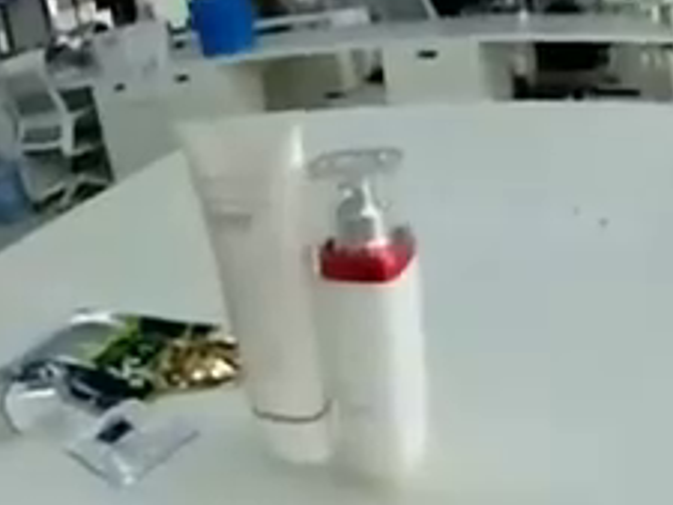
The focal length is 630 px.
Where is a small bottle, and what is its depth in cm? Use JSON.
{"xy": [372, 369], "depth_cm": 27.3}
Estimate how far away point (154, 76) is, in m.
2.919
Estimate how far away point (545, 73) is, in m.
2.937
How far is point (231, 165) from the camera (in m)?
0.275
